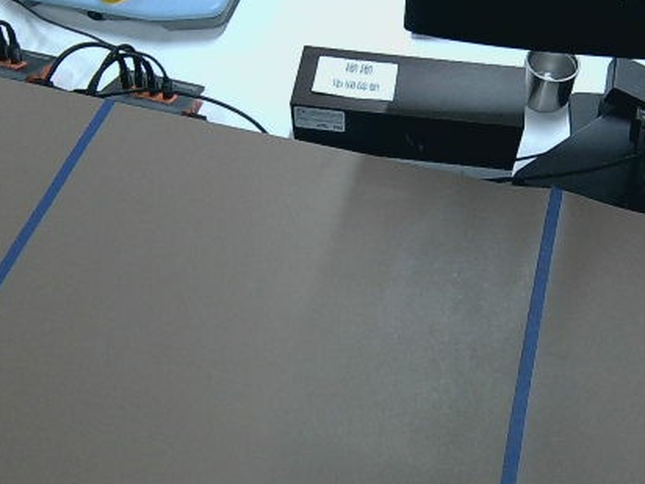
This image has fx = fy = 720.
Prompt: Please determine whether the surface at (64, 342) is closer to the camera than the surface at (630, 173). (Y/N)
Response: Y

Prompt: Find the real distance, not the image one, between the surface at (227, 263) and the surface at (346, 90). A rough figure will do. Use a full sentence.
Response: The estimated distance from the surface at (346, 90) to the surface at (227, 263) is 24 cm.

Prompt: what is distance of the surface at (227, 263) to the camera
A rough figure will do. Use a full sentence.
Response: The range from the camera to the surface at (227, 263) is 57 cm.

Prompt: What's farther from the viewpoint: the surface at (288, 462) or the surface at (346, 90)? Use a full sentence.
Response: From the camera's viewpoint, the farther of the surface at (288, 462) and the surface at (346, 90) is the surface at (346, 90).

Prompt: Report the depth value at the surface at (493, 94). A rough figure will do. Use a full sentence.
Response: The range from the camera to the surface at (493, 94) is 70 cm.

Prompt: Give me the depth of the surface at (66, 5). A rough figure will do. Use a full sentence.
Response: The distance from the camera to the surface at (66, 5) is 85 cm.

